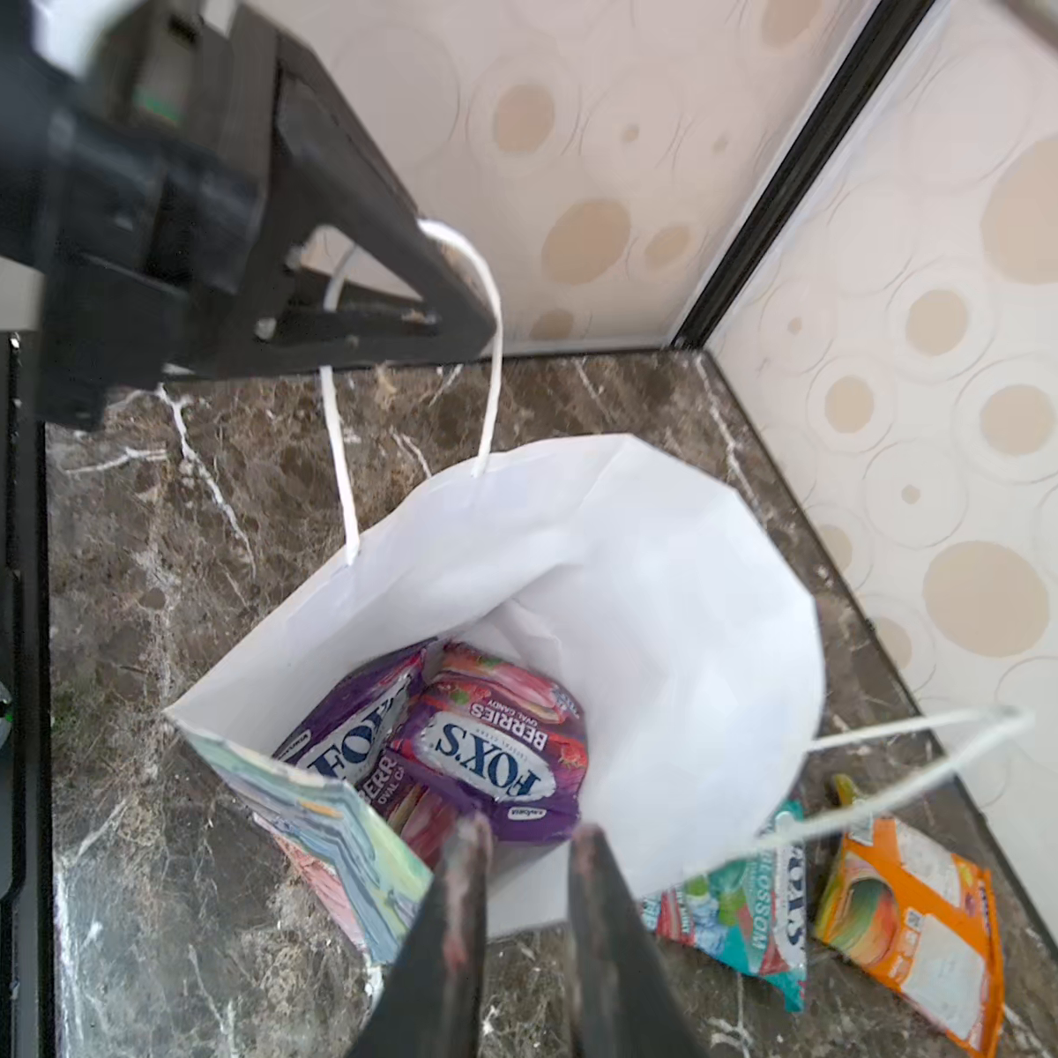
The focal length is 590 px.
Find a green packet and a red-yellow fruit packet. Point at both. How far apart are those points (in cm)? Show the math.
Green packet: pixel (735, 912), depth ≈ 41.8 cm
Red-yellow fruit packet: pixel (906, 912), depth ≈ 45.8 cm
Offset in the image plane ≈ 14.9 cm
Depth offset = 45.8 - 41.8 = 4.0 cm
Straight-line distance = √(offset in the image plane² + depth offset²) = √(14.9² + 4.0²) = 15.4 cm
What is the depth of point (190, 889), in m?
0.361
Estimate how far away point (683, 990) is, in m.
0.414
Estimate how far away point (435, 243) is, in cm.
16.0
